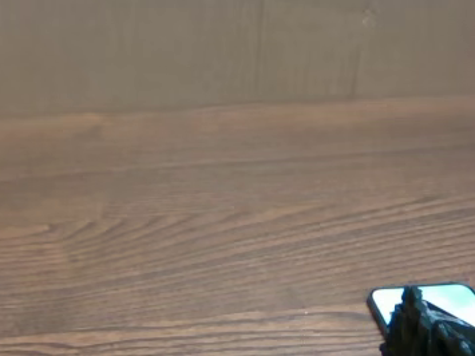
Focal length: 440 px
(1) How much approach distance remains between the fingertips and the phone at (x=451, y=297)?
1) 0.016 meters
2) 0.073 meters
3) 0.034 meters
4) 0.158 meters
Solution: 4
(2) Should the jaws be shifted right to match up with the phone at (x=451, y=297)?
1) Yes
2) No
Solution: 1
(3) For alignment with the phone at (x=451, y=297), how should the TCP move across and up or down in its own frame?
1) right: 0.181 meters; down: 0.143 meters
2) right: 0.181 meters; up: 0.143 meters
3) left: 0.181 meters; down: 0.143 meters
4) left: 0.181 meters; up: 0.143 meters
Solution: 1
